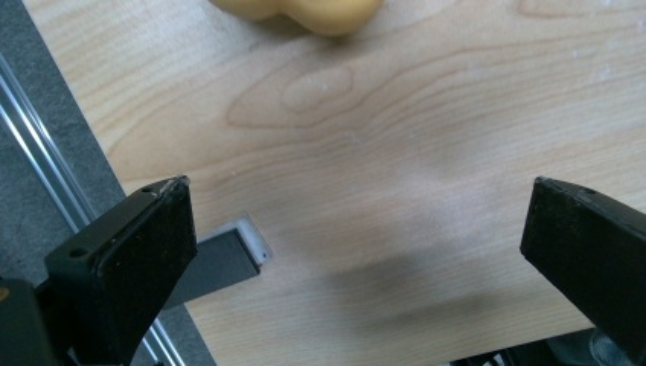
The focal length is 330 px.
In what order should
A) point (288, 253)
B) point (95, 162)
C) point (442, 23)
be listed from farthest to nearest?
point (95, 162), point (288, 253), point (442, 23)

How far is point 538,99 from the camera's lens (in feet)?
0.35

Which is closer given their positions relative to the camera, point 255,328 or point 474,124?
point 474,124

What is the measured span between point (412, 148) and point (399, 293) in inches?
2.30

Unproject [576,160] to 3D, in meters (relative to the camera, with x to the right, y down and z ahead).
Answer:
(0.087, -0.008, 0.113)

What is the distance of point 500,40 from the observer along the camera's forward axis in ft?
0.34

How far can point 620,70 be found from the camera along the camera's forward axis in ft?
0.34

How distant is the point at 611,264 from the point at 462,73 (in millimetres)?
66

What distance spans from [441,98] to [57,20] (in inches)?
4.98

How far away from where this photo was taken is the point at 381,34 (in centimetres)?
10.3

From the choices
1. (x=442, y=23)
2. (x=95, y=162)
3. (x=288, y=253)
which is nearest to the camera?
(x=442, y=23)

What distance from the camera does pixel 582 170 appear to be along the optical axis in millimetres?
114

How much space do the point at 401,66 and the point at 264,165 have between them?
5.7 centimetres

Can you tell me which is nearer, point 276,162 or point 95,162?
point 276,162

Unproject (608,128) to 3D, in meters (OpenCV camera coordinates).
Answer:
(0.095, -0.018, 0.109)

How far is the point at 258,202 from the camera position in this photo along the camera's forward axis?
0.12 metres

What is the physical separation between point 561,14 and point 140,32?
131 millimetres

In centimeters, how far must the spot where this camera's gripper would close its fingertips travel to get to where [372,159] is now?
1.3

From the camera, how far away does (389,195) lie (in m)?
0.12

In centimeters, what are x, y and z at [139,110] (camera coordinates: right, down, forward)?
(-6.3, -2.5, 11.3)

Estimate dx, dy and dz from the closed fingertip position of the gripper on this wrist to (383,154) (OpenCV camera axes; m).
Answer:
(0.011, -0.012, 0.003)

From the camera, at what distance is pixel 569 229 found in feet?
0.25

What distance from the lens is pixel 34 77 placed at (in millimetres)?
777

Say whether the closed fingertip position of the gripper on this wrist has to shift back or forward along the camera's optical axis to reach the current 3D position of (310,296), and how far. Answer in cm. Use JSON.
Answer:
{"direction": "forward", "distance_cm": 2.2}

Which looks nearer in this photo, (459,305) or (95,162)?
(459,305)

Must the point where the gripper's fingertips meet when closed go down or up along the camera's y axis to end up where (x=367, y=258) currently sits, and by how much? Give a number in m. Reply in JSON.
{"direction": "down", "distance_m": 0.027}

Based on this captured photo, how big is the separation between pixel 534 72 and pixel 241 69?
0.09 metres
